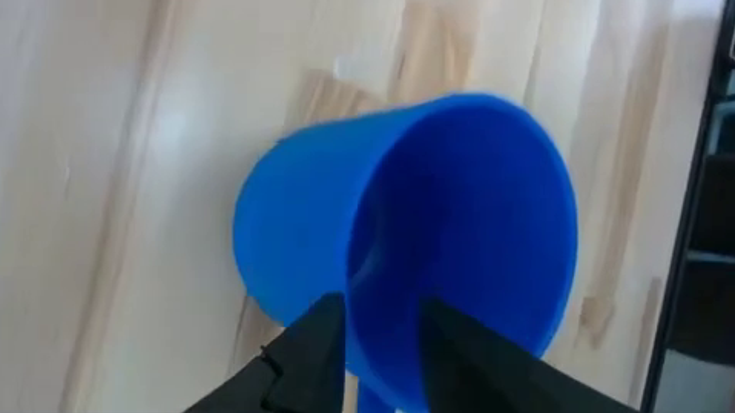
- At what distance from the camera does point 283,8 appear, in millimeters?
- 190 millimeters.
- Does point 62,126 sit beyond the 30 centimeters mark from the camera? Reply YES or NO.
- NO.
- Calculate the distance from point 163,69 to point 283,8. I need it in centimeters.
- 5.3 centimeters.
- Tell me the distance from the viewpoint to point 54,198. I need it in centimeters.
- 15.0 centimeters.
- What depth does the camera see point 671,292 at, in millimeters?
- 375 millimeters.
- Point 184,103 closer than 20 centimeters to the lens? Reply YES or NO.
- YES.
